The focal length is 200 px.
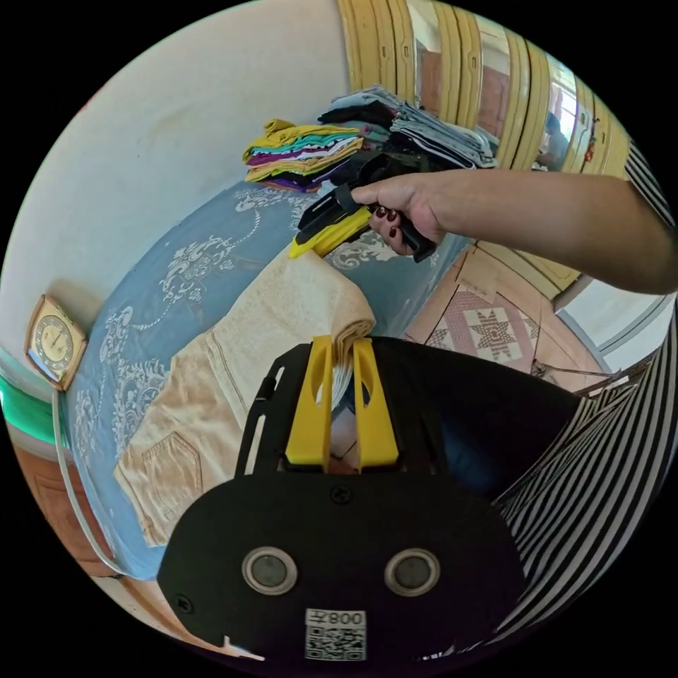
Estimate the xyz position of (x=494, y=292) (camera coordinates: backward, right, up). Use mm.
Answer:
(-1087, 1026, 363)

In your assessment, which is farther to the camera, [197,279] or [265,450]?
[197,279]

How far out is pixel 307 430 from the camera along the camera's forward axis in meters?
0.070

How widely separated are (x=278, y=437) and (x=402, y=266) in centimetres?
45.1

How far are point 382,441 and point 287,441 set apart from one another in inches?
1.39

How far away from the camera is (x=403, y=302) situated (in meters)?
0.444

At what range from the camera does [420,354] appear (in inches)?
11.12

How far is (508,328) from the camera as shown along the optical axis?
3.240 feet

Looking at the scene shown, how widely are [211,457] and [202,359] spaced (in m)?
0.196

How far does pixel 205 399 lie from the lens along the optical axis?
0.316 meters

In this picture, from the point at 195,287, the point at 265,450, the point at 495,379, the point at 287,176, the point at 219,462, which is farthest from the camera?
the point at 287,176

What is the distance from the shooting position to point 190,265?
517 mm

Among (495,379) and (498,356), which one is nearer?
(495,379)

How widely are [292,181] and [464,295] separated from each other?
1110 millimetres

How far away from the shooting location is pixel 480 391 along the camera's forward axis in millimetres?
213

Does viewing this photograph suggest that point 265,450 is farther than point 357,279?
No

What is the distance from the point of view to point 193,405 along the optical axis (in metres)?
0.313

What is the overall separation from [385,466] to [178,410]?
44.2 centimetres

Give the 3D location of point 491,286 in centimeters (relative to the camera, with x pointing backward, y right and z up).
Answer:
(-110.7, 102.3, 41.3)

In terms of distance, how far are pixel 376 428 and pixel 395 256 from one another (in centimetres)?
45.1

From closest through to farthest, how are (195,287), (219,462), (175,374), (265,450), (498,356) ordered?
1. (265,450)
2. (219,462)
3. (175,374)
4. (195,287)
5. (498,356)

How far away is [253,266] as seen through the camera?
47.3 cm

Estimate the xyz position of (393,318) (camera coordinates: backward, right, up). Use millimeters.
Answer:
(-430, 113, 61)
